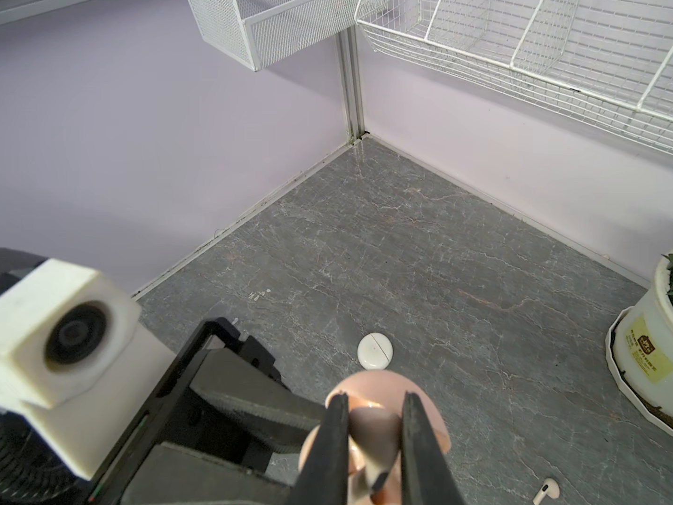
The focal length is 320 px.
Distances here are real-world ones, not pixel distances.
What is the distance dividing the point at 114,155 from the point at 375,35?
418 millimetres

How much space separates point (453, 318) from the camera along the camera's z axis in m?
0.473

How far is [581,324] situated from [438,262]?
0.734 feet

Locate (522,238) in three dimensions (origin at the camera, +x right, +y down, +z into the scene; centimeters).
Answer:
(33.4, -2.4, 53.1)

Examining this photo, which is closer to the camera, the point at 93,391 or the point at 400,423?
the point at 400,423

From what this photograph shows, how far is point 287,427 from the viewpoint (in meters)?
0.154

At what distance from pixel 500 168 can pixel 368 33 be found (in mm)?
333

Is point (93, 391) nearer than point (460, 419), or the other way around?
point (93, 391)

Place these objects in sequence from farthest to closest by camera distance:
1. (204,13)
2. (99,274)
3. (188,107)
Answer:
(188,107)
(204,13)
(99,274)

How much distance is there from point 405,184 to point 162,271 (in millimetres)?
503

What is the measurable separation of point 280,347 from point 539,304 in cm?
40.0

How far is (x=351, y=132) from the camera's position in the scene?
0.810 meters

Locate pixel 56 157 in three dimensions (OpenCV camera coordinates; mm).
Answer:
(-373, -122, 469)

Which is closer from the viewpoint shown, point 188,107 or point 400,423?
point 400,423

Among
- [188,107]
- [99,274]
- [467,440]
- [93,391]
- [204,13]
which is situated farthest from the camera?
[188,107]

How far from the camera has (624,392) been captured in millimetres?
373

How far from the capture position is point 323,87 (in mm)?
695

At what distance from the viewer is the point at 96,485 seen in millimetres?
143

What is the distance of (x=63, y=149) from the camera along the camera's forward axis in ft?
1.539

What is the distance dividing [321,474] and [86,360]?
0.096 m

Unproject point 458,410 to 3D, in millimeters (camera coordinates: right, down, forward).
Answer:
(161, 190, 406)

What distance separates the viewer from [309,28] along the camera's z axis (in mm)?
436

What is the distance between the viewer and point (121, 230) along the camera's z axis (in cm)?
56.6
